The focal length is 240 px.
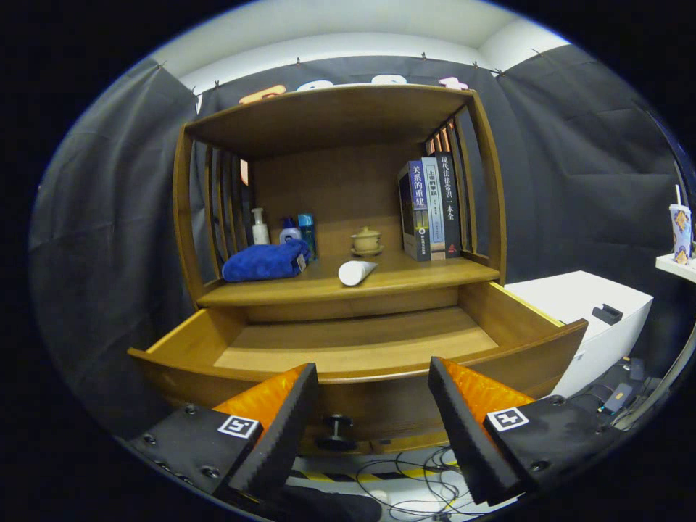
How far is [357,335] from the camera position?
16.84 inches

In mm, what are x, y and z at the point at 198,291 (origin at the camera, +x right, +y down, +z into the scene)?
(-286, 61, 383)

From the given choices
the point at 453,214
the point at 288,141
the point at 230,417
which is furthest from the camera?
the point at 288,141

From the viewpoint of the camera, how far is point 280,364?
354mm

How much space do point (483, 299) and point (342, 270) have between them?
0.25 m

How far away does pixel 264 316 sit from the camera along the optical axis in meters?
0.51

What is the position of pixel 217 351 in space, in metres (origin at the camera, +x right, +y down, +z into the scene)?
(-0.255, 0.191, 0.372)

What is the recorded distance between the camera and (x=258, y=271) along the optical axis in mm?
456

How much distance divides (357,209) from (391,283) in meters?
0.38

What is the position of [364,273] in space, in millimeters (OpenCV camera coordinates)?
(25, 23, 368)

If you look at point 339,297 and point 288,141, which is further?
point 288,141

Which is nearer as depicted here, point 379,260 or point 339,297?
point 339,297

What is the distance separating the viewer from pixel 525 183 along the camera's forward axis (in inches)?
30.11

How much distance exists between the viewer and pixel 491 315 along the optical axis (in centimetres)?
32.8

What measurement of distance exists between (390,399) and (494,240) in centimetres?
32.5

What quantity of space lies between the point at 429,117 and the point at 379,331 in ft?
1.80

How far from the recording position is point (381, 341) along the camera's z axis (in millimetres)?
391

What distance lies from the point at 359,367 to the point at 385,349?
0.210 feet

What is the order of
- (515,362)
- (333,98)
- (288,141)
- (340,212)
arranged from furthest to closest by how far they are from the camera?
(340,212)
(288,141)
(333,98)
(515,362)

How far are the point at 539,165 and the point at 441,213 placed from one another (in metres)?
0.84

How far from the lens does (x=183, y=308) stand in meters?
0.90

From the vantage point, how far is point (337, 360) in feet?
1.15

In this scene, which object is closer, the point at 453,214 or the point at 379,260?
the point at 453,214
